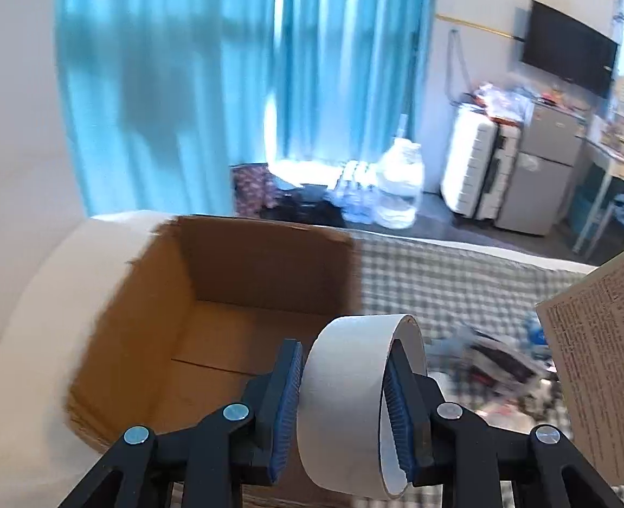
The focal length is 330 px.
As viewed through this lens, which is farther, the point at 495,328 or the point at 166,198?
the point at 166,198

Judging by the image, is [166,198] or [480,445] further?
[166,198]

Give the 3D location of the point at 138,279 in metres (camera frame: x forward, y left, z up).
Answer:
(0.295, 0.170, -0.023)

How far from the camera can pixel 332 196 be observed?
1703mm

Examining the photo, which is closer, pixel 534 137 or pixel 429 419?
pixel 429 419

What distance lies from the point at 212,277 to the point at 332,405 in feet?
1.084

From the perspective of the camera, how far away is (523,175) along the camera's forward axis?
4.987ft

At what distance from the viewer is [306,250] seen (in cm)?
36.1

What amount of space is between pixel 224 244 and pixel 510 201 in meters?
1.767

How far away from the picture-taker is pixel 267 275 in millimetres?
393

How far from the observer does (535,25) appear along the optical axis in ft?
4.100

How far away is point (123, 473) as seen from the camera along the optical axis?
0.172 ft

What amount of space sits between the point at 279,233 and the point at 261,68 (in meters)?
1.702

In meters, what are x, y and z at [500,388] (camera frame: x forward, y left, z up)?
(0.350, -0.235, -0.170)

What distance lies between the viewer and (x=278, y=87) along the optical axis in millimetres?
1870

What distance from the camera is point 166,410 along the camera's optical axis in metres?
0.317

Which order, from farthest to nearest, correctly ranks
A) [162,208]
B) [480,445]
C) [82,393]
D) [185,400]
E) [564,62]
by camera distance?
[564,62], [162,208], [185,400], [82,393], [480,445]

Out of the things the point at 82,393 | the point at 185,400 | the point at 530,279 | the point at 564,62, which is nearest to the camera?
the point at 82,393

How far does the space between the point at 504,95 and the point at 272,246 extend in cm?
172.7

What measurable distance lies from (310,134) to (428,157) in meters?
0.766

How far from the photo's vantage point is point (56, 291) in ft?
1.439

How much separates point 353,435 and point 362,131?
211.0 cm

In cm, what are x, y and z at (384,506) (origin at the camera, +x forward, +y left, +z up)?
(25.5, -6.6, -24.8)
